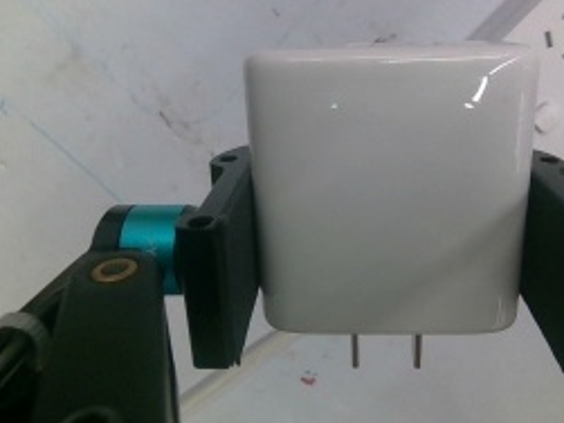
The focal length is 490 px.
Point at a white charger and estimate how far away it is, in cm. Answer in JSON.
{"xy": [389, 127], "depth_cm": 8.5}
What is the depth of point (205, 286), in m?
0.08
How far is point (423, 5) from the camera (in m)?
0.26
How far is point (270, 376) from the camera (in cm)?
30.9
